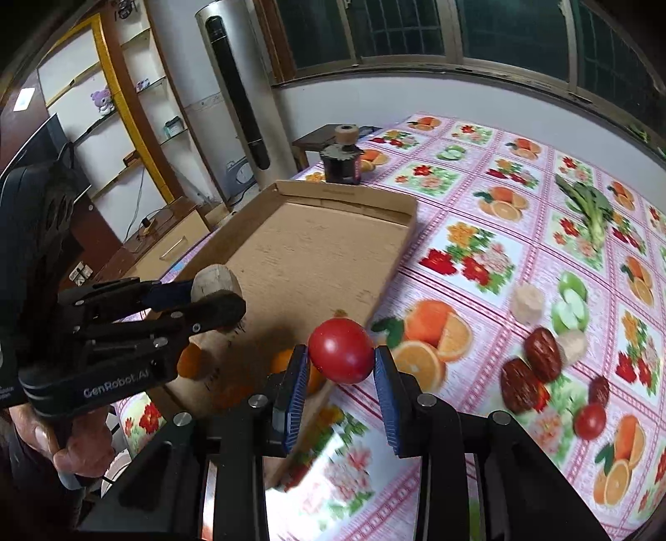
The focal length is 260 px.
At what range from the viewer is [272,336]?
0.219 meters

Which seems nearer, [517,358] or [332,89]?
[517,358]

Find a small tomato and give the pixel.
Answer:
(590, 420)

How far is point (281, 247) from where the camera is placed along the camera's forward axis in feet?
0.958

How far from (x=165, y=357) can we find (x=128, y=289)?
3.57 inches

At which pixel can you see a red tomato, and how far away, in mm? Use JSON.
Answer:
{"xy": [341, 352], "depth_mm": 108}

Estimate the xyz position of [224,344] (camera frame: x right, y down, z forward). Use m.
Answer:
(-0.109, 0.055, 0.220)

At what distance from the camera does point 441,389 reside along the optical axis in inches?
6.67

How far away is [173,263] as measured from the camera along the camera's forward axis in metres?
1.506

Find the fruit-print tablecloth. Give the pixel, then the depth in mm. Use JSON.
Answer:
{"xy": [479, 233], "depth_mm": 259}

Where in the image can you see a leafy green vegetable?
(591, 208)

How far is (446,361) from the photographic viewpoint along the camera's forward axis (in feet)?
0.598

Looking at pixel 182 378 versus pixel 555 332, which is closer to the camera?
pixel 555 332

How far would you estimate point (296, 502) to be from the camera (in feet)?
0.432

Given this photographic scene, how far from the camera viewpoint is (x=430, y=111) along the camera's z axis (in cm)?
107.7

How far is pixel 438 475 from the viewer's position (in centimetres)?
4.7

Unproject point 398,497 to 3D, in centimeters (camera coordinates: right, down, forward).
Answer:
(4.0, 14.2, 12.5)

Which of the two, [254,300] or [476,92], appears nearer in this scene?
[254,300]

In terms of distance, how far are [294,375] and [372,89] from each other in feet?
5.370

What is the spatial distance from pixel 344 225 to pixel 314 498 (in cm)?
27.6

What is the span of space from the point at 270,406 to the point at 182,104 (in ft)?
7.221
